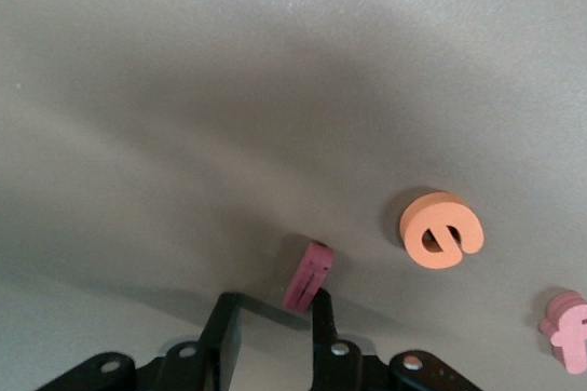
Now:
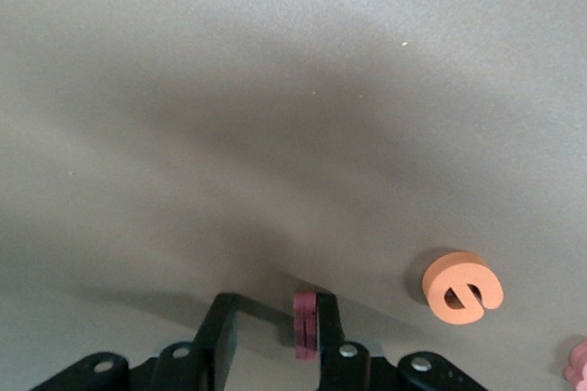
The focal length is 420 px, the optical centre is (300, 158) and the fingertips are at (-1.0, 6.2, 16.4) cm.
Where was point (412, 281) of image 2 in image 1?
[389, 222]
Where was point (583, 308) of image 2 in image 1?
[564, 258]
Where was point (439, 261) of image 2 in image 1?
[419, 201]
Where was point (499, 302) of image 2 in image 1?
[478, 247]
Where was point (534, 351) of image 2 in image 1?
[511, 302]
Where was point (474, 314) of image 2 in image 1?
[452, 259]
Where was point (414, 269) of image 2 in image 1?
[392, 208]
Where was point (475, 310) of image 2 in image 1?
[453, 254]
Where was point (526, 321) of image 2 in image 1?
[505, 269]
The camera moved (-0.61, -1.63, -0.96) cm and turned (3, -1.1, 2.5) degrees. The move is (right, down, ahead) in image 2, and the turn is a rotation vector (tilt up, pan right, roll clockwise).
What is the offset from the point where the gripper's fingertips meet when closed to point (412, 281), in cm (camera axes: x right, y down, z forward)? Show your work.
In image 1: (389, 222)
Lens distortion: small
Corrected for the turn = (389, 222) rotated by (-3, 1.1, -2.5) degrees = (402, 241)
Disparity in y = 241 - 281 = -40 px
Pixels from centre = 241 - 158 = 83 px
Depth = (focal length · move down - pixels from centre · move ahead) / disparity = (420 · (-1.63) - 83 · (-0.96)) / (-40) = (-684.6 - (-79.68)) / (-40) = -604.92 / (-40) = 15.1 cm
Right of the camera = (x - centre x) · depth / focal length = (412 - 300) · 15.1 / 420 = 4.0 cm
Down from the camera = (y - centre y) · depth / focal length = (281 - 158) · 15.1 / 420 = 4.4 cm
Offset = (right, down, depth) - fingertips = (4.0, 4.4, 15.1) - (-1.0, 6.2, 16.4) = (5.0, -1.8, -1.3) cm
Is that point where the fingertips would close? no
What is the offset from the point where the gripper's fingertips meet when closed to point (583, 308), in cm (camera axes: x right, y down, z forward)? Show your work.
In image 1: (564, 258)
Lens distortion: small
Corrected for the turn = (564, 258) rotated by (-3, 1.1, -2.5) degrees = (584, 271)
Disparity in y = 271 - 308 = -37 px
Pixels from centre = 271 - 158 = 113 px
Depth = (focal length · move down - pixels from centre · move ahead) / disparity = (420 · (-1.63) - 113 · (-0.96)) / (-37) = (-684.6 - (-108.48)) / (-37) = -576.12 / (-37) = 15.6 cm
Right of the camera ≈ 10.7 cm
Down from the camera ≈ 5.7 cm
Offset = (right, down, depth) - fingertips = (10.7, 5.7, 15.6) - (-1.0, 6.2, 16.4) = (11.7, -0.5, -0.8) cm
Is that point where the fingertips would close? no
